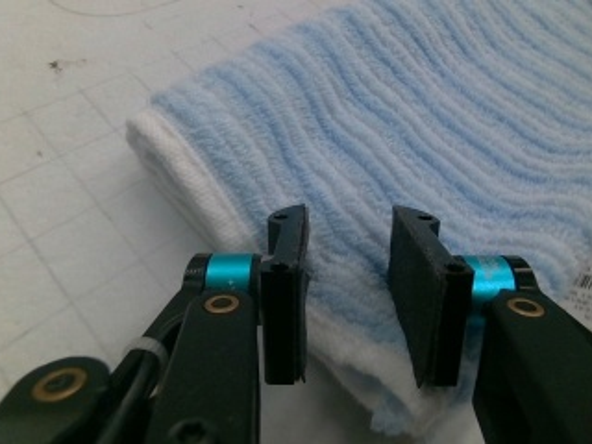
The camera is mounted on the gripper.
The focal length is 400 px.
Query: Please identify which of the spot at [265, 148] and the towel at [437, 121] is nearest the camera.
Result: The spot at [265, 148]
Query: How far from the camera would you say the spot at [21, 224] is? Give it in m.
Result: Around 0.115 metres
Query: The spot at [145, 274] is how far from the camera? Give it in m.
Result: Around 0.111 metres
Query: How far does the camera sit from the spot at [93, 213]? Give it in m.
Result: Around 0.120 metres
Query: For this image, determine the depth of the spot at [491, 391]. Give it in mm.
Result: Around 69 millimetres
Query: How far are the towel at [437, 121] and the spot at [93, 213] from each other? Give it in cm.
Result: Around 12.1 centimetres
